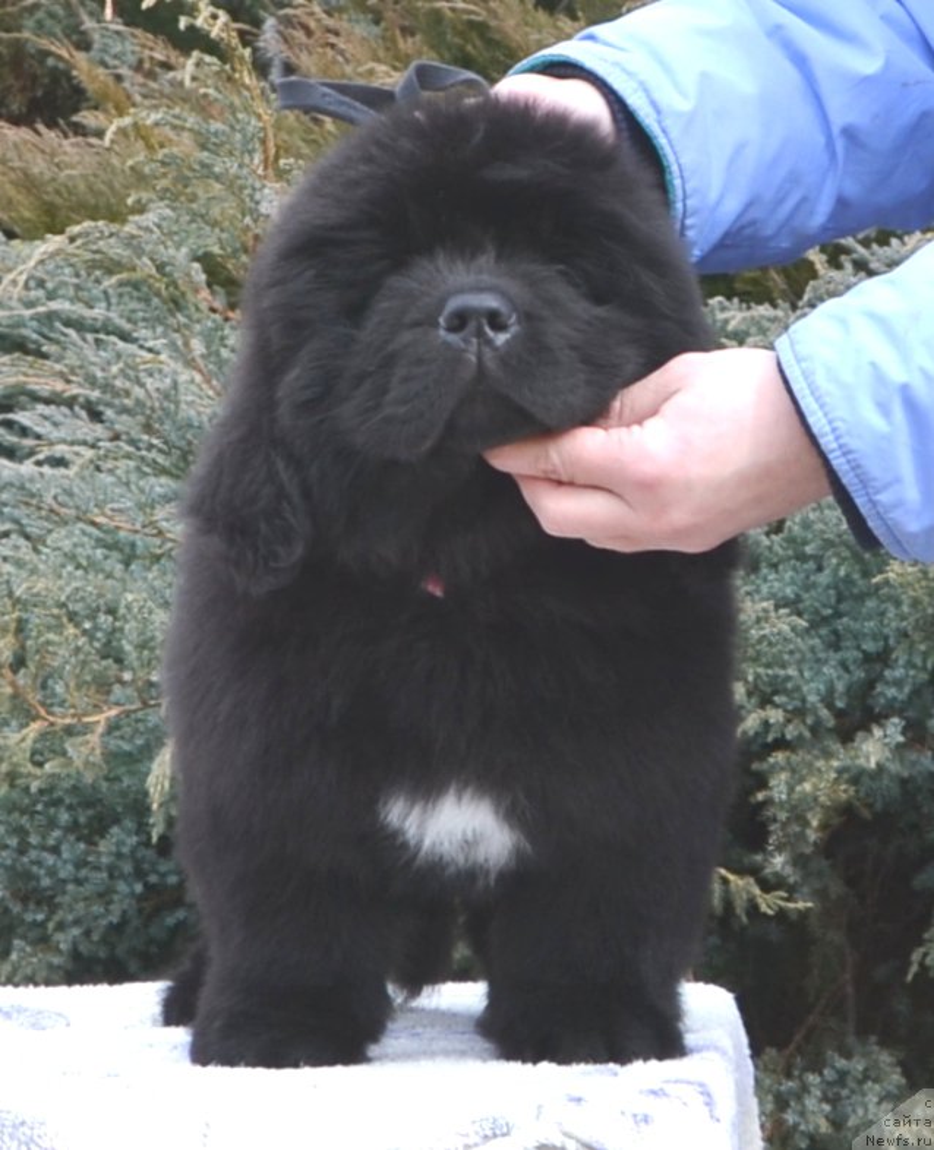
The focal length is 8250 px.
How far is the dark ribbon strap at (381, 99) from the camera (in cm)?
394.4
